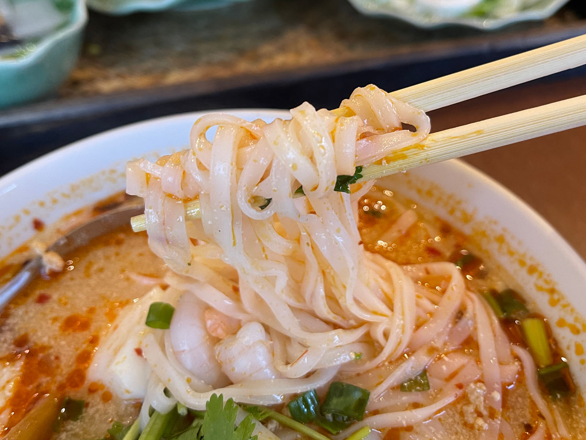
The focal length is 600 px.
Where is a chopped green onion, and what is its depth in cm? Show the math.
Location: (537, 340)
Edge pixels: (529, 318), (546, 366)
Size in the image = √((546 − 529)² + (366 − 318)²) = 51 px
Actual size ≈ 1.8 cm
Depth = focal length × actual size / size in the image = 600 × 1.8 / 51 = 21.2 cm
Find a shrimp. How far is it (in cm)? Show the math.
Location: (195, 341)
Edge pixels: (180, 297), (213, 387)
Size in the image = √((213 − 180)² + (387 − 297)²) = 96 px
Actual size ≈ 3.3 cm
Depth = focal length × actual size / size in the image = 600 × 3.3 / 96 = 20.6 cm
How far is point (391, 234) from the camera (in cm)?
25.2
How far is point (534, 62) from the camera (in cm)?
16.2
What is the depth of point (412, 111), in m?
0.16
